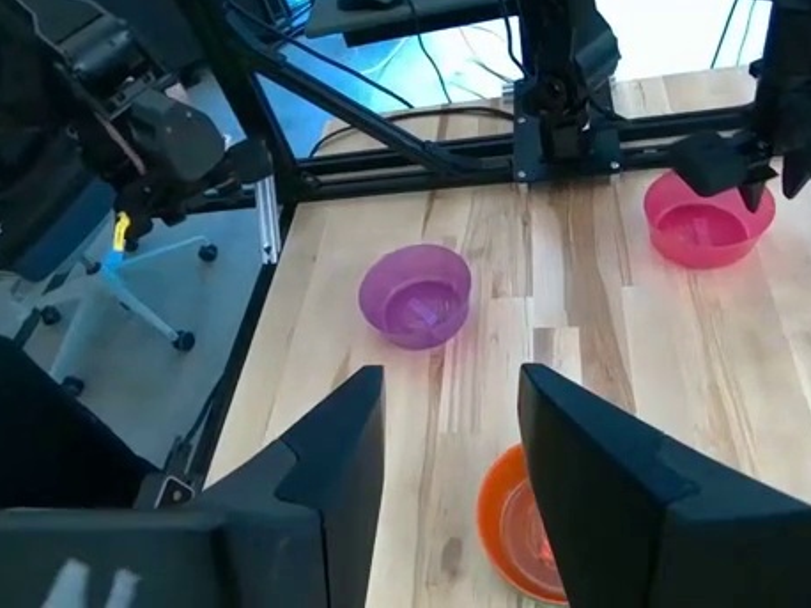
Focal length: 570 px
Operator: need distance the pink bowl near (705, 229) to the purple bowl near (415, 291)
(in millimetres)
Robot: 318
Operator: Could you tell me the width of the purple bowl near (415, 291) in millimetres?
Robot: 117
